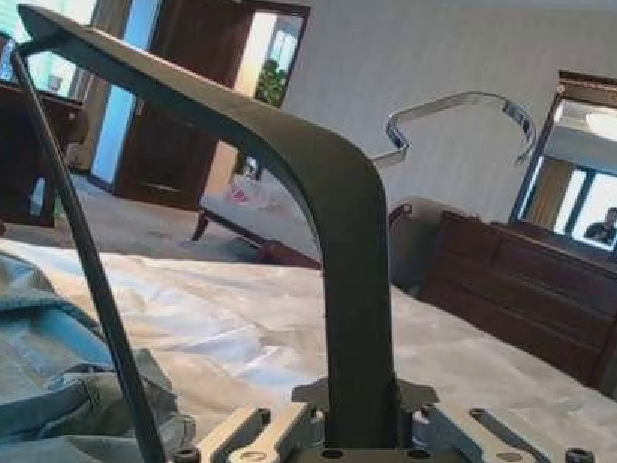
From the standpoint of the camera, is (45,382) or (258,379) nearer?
(45,382)

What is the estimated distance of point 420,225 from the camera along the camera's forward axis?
3.517 m

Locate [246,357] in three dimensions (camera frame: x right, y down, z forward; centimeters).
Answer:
(-10.8, 22.0, 101.6)

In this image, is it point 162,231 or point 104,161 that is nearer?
point 162,231

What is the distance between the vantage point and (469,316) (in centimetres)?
328.8

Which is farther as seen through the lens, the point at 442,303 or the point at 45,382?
the point at 442,303

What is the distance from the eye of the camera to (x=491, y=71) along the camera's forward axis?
388.3 centimetres

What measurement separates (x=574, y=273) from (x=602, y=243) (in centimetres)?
48.5

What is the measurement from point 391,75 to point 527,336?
2.266 metres

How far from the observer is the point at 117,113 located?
539.1 cm

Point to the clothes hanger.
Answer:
[310,171]

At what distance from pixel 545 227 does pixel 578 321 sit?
77.4 cm

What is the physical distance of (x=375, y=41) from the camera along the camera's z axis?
14.948ft

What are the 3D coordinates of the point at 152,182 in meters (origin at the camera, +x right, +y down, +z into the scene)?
(-1.459, -0.457, 5.580)

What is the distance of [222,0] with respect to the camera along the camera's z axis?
5.444 metres

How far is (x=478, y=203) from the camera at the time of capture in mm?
3844

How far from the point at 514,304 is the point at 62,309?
106.80 inches

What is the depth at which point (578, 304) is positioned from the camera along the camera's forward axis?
290.9 centimetres
